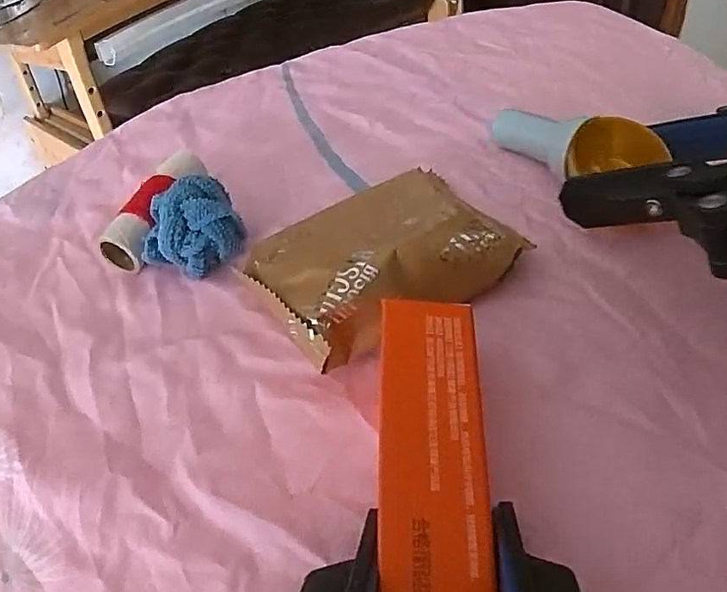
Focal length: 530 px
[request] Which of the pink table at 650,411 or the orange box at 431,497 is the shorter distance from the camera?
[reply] The orange box sits closer.
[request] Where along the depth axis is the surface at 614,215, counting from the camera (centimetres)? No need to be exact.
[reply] 15 centimetres, roughly.
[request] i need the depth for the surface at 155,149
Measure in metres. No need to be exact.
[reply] 0.26 metres.
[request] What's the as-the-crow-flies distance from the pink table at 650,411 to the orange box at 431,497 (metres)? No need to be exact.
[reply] My estimate is 0.08 metres.
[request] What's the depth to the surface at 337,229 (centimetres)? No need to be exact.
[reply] 17 centimetres.
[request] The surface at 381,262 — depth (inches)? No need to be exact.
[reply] Around 6 inches.
